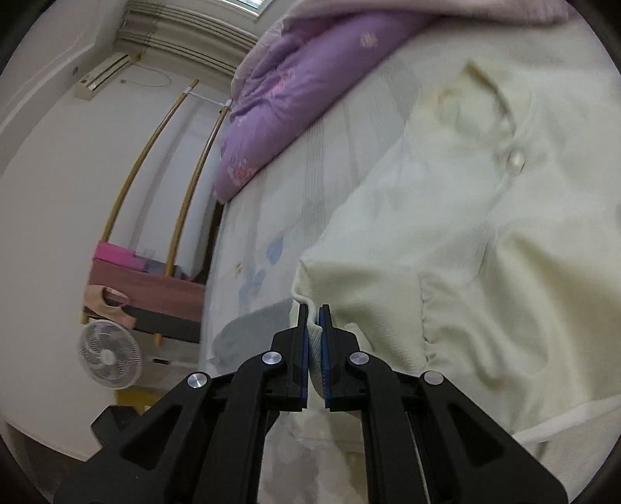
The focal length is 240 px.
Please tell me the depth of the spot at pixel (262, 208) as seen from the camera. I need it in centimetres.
approx. 55.6 centimetres
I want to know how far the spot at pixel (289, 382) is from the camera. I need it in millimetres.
approx. 73 millimetres
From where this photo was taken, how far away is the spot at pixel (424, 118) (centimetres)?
approx. 23.0 centimetres
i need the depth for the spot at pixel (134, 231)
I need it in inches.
approx. 53.7 inches
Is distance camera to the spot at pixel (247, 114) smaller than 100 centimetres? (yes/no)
yes
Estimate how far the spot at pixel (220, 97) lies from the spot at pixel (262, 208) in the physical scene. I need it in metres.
approx. 2.622 metres
